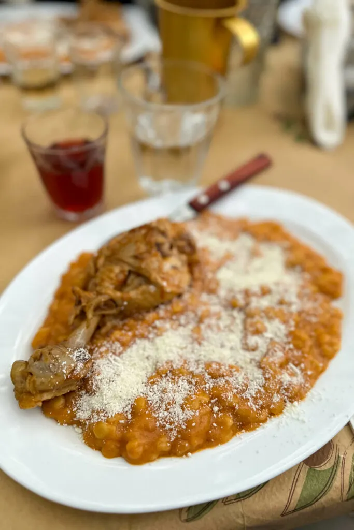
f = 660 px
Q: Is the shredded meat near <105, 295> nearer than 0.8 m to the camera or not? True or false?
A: True.
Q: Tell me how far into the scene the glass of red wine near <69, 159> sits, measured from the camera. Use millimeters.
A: 456 mm.
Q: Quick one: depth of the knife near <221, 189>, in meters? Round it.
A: 0.48 m.
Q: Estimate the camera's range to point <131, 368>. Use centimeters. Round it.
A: 38 cm.
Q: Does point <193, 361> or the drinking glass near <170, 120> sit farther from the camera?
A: The drinking glass near <170, 120>.
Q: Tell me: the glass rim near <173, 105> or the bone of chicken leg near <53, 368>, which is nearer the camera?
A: The bone of chicken leg.
